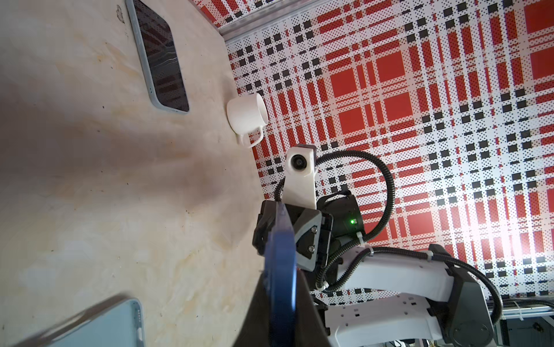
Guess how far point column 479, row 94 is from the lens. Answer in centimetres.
55.6 centimetres
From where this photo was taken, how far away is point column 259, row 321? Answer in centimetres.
6.3 centimetres
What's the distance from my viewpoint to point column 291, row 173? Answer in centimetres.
25.5 centimetres
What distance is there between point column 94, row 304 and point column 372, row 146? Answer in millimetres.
669 millimetres
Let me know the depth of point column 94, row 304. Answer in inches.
6.6 inches
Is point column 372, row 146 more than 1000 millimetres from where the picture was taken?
no
